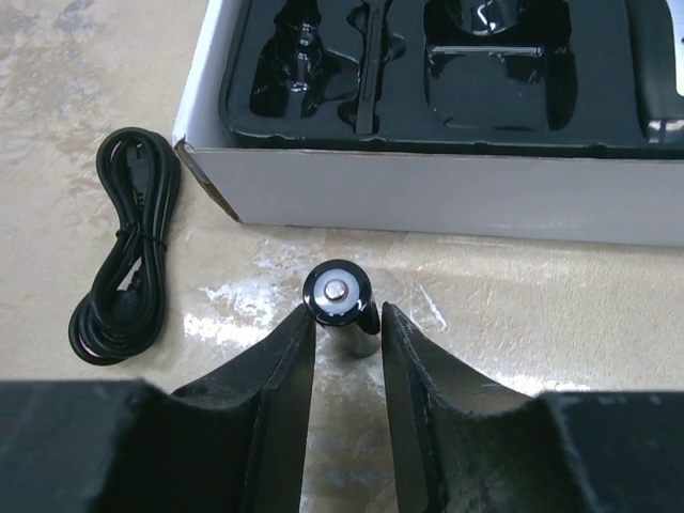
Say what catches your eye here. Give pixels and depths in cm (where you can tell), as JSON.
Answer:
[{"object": "short black cylinder", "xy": [340, 294], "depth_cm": 11.0}, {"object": "white box", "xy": [428, 192], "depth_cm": 15.0}, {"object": "coiled black cord", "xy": [123, 246]}]

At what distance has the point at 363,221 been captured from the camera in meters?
0.177

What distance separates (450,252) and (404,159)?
60 mm

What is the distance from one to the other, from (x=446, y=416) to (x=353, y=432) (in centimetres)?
12.1

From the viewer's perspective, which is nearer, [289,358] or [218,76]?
[289,358]

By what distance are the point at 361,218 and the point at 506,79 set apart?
77mm

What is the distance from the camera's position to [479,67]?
0.162m

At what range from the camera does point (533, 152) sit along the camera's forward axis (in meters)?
0.130

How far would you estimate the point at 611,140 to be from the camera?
12.7 cm

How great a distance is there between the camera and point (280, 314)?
0.580 ft

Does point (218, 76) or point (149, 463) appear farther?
point (218, 76)

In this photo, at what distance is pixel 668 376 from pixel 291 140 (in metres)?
0.161

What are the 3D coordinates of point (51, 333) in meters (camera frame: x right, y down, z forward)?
(-0.132, 0.031, 0.184)

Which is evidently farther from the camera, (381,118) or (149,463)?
(381,118)

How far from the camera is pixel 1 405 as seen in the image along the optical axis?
0.108ft

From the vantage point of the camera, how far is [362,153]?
0.432ft

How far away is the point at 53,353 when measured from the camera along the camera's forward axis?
0.181 m

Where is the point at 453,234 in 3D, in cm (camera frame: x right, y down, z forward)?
(4.4, -1.2, 18.1)
